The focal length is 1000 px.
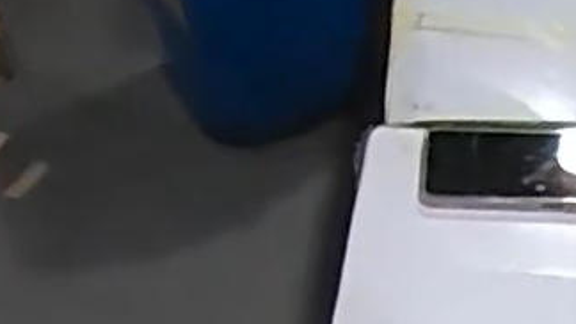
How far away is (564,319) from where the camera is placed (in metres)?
0.645

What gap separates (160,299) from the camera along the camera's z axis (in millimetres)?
1727

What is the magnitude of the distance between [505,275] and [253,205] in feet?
3.707

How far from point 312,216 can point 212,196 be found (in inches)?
7.42

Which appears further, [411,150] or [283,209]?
[283,209]

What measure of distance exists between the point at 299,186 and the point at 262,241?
0.121 metres

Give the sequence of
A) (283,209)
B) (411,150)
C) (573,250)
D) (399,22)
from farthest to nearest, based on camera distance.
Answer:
(283,209) → (399,22) → (411,150) → (573,250)

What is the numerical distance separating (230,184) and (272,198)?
0.091m

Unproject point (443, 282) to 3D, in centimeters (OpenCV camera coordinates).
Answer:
(10.6, 8.2, 67.2)

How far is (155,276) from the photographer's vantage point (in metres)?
1.746

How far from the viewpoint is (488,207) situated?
72.5 cm

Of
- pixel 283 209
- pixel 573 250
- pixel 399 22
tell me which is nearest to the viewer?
pixel 573 250

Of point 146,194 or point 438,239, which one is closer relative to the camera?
point 438,239

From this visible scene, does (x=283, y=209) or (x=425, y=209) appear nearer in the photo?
(x=425, y=209)

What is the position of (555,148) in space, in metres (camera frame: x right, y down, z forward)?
(0.205, -0.010, 0.748)

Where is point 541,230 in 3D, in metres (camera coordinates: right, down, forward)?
(0.183, 0.050, 0.705)

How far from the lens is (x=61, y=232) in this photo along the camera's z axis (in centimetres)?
179.9

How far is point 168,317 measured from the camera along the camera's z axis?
1.725 m

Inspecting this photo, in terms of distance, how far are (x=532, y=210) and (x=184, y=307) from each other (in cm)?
108.3

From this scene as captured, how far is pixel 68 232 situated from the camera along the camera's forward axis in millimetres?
1798

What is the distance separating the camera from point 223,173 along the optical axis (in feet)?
6.039

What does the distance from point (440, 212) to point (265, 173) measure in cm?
110.5

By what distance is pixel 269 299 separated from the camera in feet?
5.586
